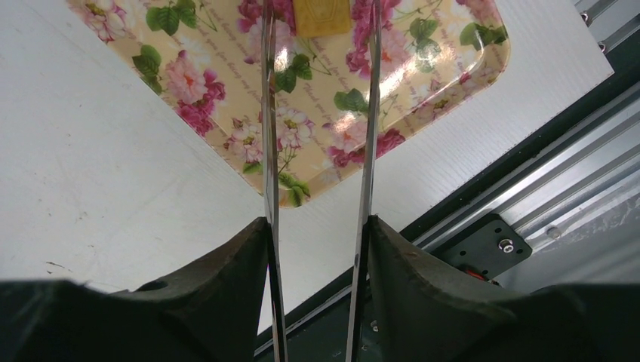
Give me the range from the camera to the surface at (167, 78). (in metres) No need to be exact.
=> Around 0.24 meters.
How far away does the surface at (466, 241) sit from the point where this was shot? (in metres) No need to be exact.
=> Maybe 0.32 meters.
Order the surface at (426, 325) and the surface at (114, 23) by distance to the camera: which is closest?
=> The surface at (426, 325) is nearer the lens.
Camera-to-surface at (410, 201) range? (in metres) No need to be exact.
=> Its depth is about 0.30 meters.
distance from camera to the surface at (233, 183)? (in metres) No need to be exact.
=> 0.29 meters, roughly.
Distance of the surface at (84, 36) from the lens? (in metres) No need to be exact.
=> Roughly 0.23 meters.
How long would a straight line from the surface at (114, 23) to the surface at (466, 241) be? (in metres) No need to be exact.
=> About 0.34 meters, straight-line.
